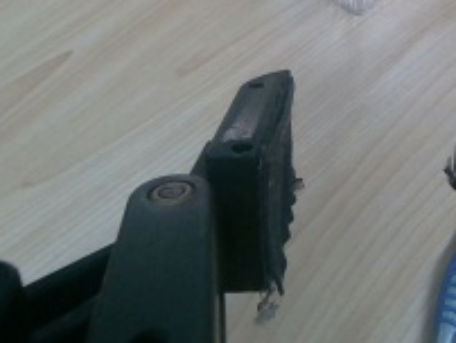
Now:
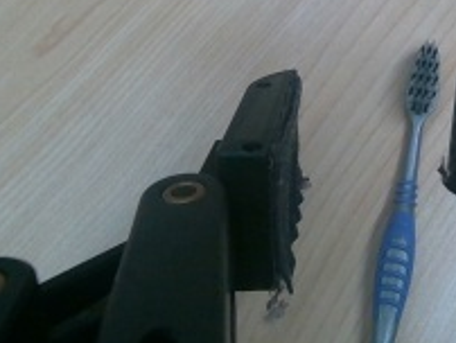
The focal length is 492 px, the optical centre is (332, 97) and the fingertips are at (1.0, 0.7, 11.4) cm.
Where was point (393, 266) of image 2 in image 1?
[455, 290]
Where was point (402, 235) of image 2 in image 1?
out of view
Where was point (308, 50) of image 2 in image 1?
[397, 104]
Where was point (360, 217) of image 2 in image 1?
[428, 248]
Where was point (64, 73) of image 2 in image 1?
[197, 93]
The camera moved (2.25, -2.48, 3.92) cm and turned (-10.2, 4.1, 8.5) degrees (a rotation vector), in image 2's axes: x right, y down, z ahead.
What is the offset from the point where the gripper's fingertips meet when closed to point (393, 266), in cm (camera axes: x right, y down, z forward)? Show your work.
Match in image 1: (455, 290)
Lens distortion: small
Corrected for the turn = (455, 290) rotated by (10.2, -4.1, -8.5) degrees = (432, 177)
Parallax in y = 177 - 266 = -89 px
Pixels from centre = 177 - 97 = 80 px
Depth = (focal length · move down - pixels from centre · move ahead) / parallax = (492 · (-2.48) - 80 · 3.92) / (-89) = (-1220.16 - 313.6) / (-89) = -1533.76 / (-89) = 17.2 cm
Right of the camera = (x - centre x) · depth / focal length = (393 - 332) · 17.2 / 492 = 2.1 cm
Down from the camera = (y - centre y) · depth / focal length = (266 - 97) · 17.2 / 492 = 5.9 cm
From the fingertips = (right, down, depth) - fingertips = (2.1, 5.9, 17.2) - (1.0, 0.7, 11.4) = (1.1, 5.2, 5.8) cm
Would closing now pinch that exact spot? no
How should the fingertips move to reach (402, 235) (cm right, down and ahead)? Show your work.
Match in image 1: out of view, so can't triangulate
Depth ≈ 17.6 cm
Right of the camera = (x - centre x) · depth / focal length = (402 - 332) · 17.6 / 492 = 2.5 cm
Down from the camera = (y - centre y) · depth / focal length = (235 - 97) · 17.6 / 492 = 4.9 cm
From the fingertips = (right, down, depth) - fingertips = (2.5, 4.9, 17.6) - (1.0, 0.7, 11.4) = (1.5, 4.2, 6.2) cm
Would closing now pinch that exact spot? no
